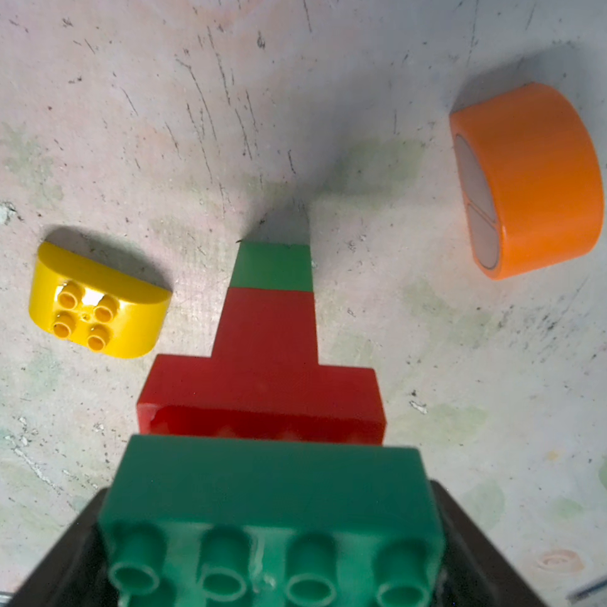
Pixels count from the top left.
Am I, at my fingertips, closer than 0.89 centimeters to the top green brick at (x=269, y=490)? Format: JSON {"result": false}
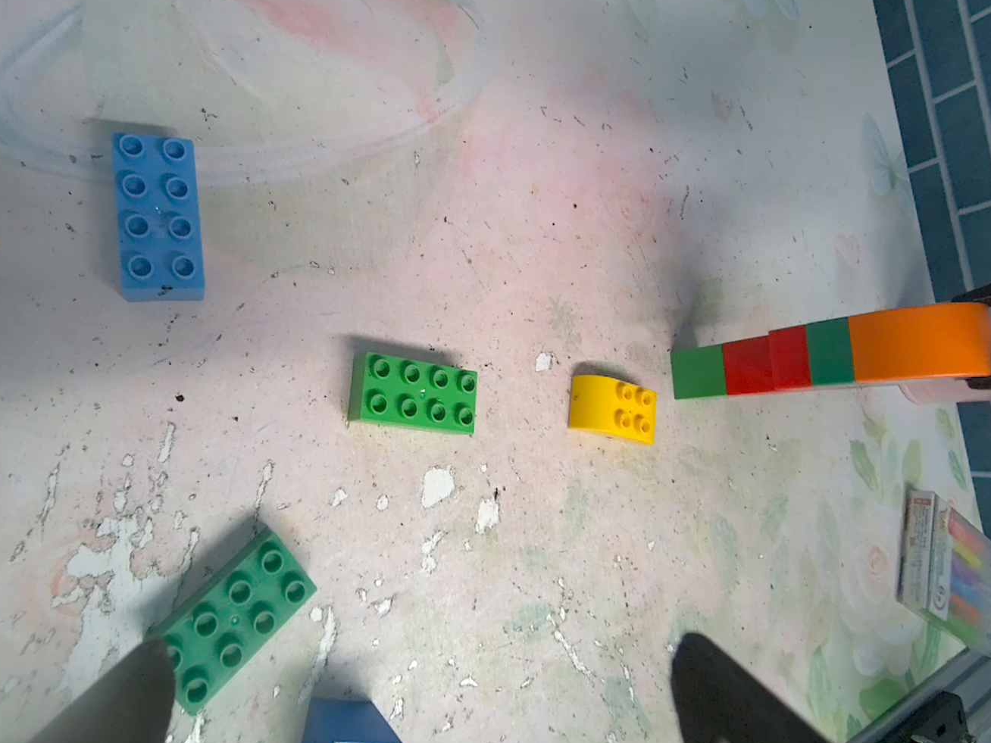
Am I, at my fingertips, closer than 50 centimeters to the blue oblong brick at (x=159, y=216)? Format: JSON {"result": true}
